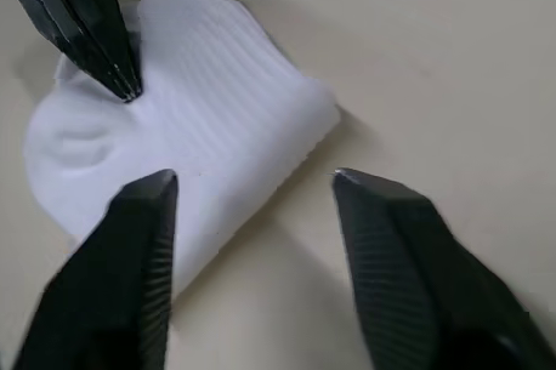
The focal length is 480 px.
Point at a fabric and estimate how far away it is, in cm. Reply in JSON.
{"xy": [227, 115], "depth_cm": 14.0}
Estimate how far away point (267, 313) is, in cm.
12.6
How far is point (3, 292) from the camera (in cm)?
16.8
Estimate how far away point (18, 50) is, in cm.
23.8
